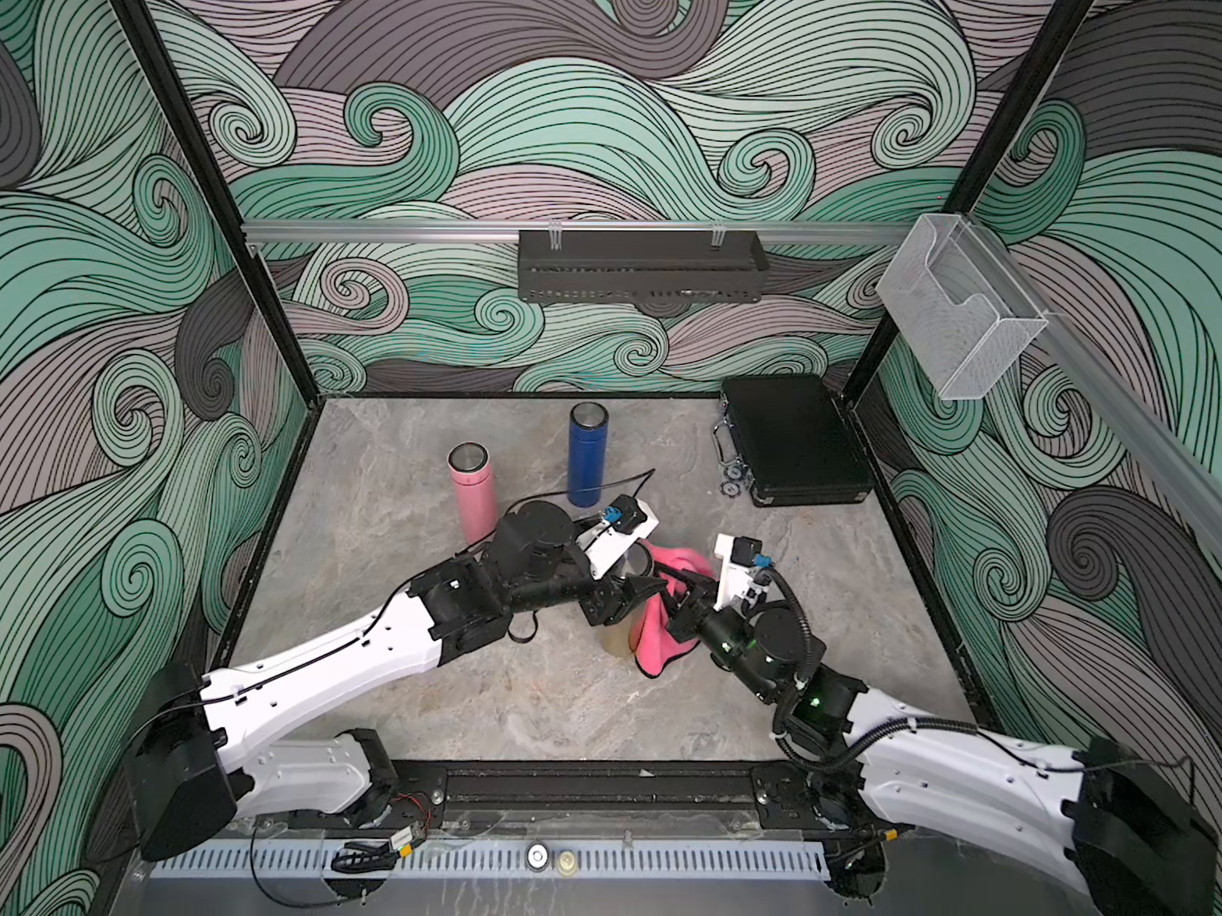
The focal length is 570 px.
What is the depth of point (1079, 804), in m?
0.432
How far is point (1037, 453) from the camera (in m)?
0.805
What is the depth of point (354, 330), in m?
1.160
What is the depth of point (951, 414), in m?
0.971
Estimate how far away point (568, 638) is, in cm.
89.7
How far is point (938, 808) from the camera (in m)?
0.557
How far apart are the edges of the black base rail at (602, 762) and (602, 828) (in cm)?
7.5
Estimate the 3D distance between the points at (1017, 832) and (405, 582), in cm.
59.0
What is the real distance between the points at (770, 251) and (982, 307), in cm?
35.4
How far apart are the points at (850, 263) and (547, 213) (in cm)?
56.4
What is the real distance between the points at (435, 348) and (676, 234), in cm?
56.2
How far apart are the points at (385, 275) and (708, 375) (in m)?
0.699
